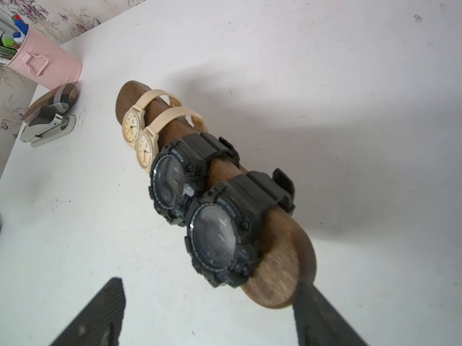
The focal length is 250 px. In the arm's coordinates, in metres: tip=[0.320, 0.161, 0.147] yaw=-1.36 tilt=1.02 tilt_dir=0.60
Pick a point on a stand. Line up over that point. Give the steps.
Stand: pixel (289, 268)
Going straight down, the gripper lands at: (262, 288)
Gap right in the image ~ 0.017 m
Gap up in the image ~ 0.010 m
Image right, in the arm's axes = (cos(yaw), sin(yaw)) = (cos(-1.36), sin(-1.36)) = (0.209, -0.978)
Image up, in the arm's axes = (-sin(yaw), cos(yaw)) = (0.978, 0.209)
Move = gap right * image right + gap up * image up = 0.017 * (0.209, -0.978) + 0.010 * (0.978, 0.209) = (0.013, -0.015) m
Target = tip + move = (0.320, 0.161) + (0.013, -0.015) = (0.333, 0.146) m
Length of the move = sqrt(0.013**2 + (-0.015)**2) = 0.01985 m
Lined up to begin with (within 0.02 m)? 0.01985 < 0.02, so yes
